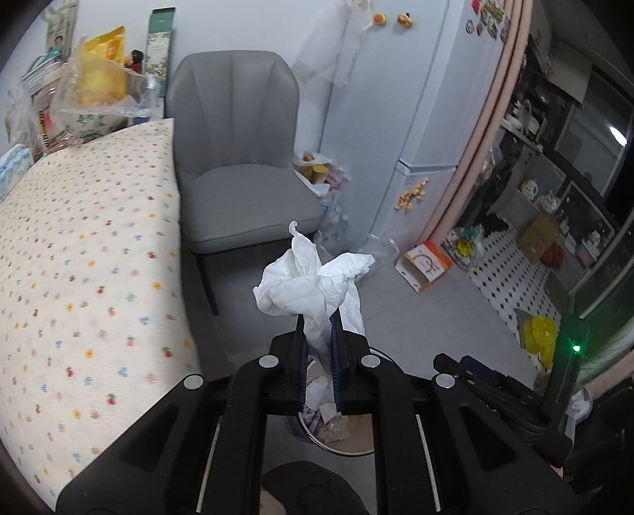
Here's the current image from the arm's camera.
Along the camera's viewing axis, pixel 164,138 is 13.3 inches out.
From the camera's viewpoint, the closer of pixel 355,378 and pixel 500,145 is pixel 355,378.
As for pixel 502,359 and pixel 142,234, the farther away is pixel 502,359.
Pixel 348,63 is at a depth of 29.2 inches.
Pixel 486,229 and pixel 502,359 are 47.8 inches apart.
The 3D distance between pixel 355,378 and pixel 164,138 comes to 18.1 inches.
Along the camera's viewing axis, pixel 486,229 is 69.1 inches out.
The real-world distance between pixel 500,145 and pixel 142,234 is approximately 66.2 inches.
